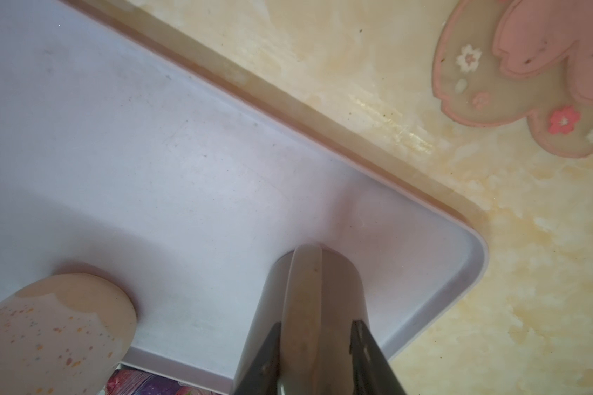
1. In the approach direction, what's the distance between the fingertips and the tray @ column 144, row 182?
8.3 cm.
2. Quick one: lateral offset from the jaws to the tray?
Left by 11.2 cm.
